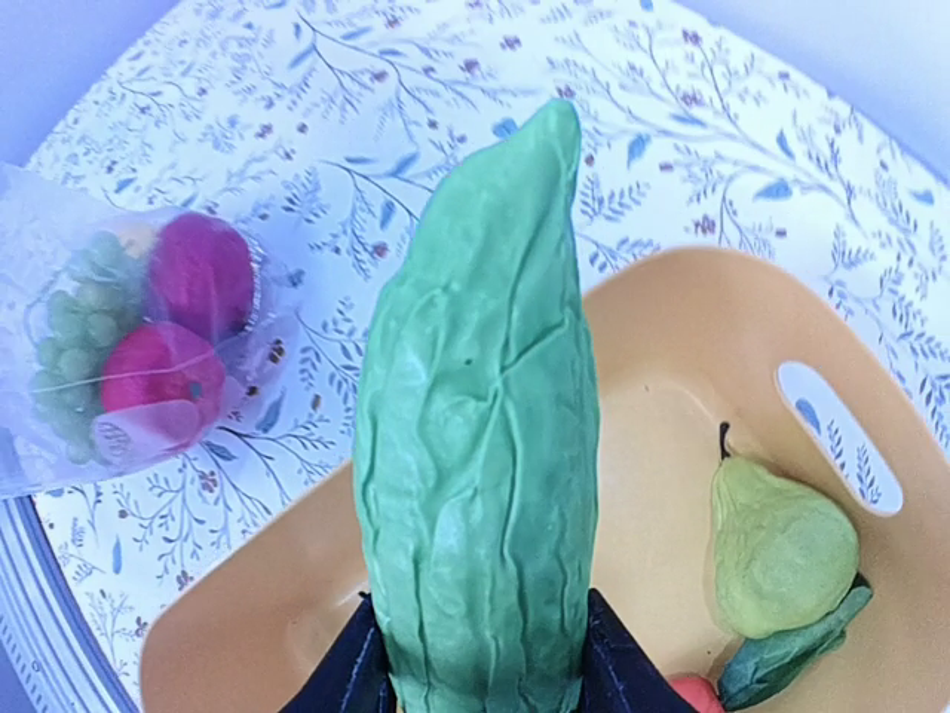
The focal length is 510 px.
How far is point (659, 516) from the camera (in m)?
0.237
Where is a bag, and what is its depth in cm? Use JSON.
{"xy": [140, 318], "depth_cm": 22.8}
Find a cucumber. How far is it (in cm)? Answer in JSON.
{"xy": [480, 415], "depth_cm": 6.3}
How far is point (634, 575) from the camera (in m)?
0.231
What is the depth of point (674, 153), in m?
0.296
